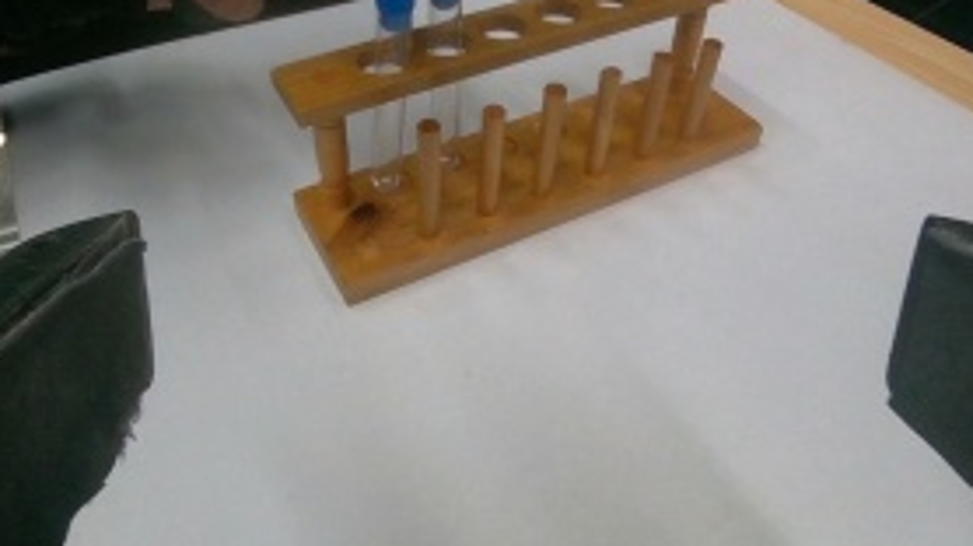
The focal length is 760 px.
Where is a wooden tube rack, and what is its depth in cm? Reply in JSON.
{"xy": [649, 152], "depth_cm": 38.0}
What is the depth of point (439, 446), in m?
0.280
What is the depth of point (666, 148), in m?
0.387
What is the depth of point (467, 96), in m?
0.450
